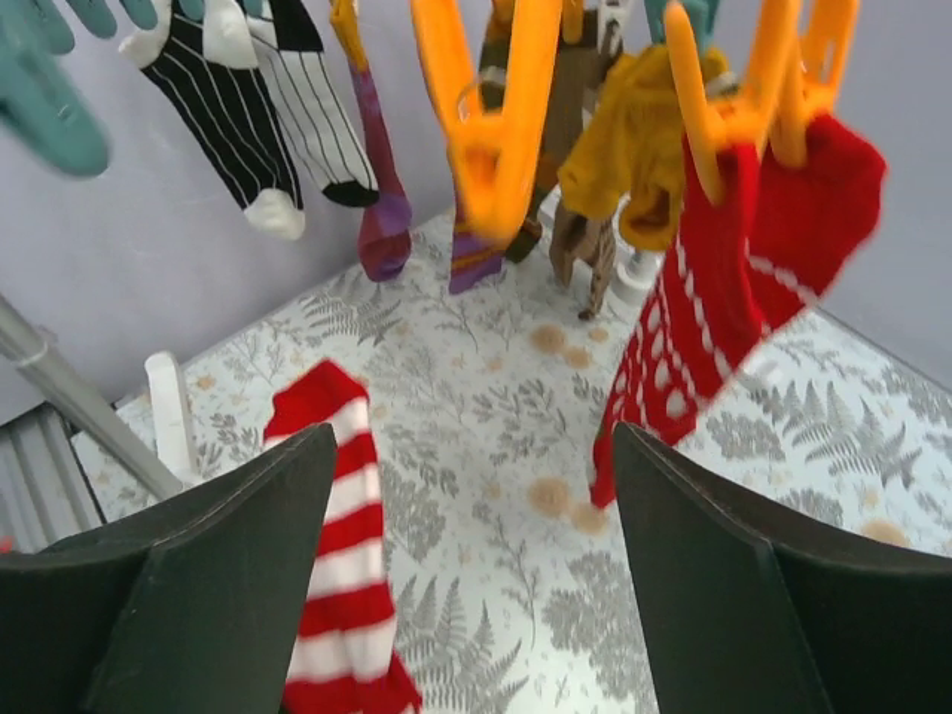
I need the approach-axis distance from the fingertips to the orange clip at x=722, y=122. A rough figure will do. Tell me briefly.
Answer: Close to 0.08 m.
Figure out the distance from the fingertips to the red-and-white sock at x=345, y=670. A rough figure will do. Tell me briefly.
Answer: About 0.13 m.
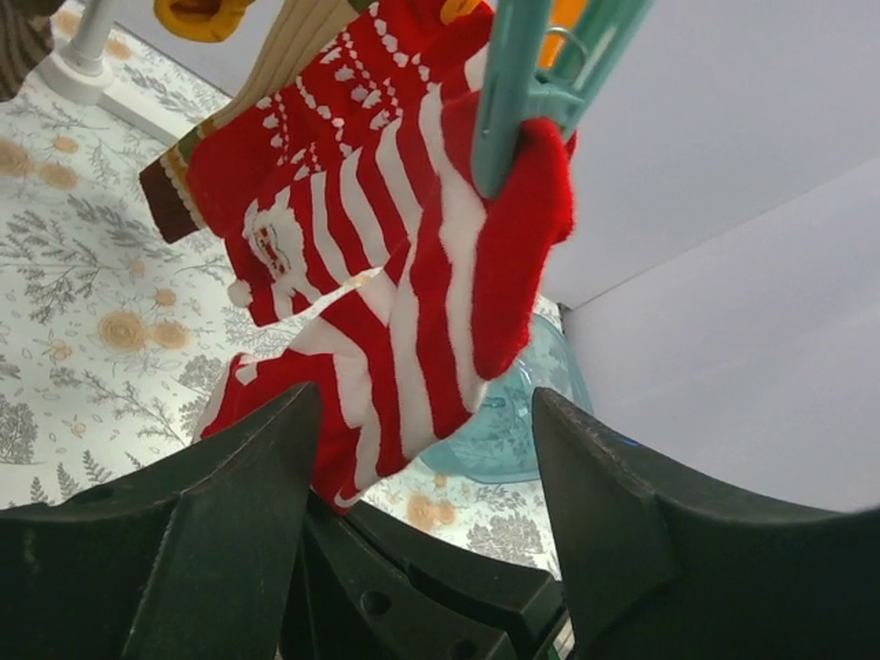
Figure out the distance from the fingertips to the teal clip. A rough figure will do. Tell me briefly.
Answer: About 0.08 m.
